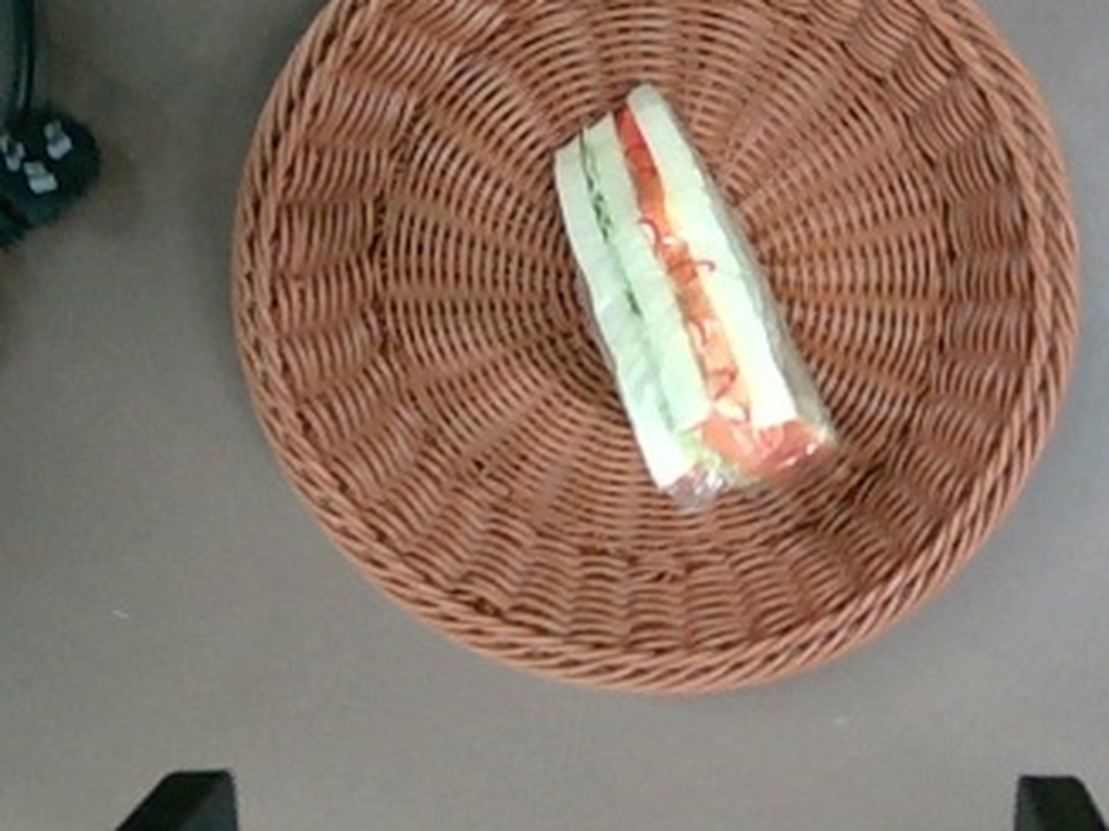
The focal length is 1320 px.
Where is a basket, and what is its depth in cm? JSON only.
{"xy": [435, 401], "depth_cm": 50.8}
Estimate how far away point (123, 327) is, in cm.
51.4
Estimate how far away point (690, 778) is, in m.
0.55
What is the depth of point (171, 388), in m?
0.52
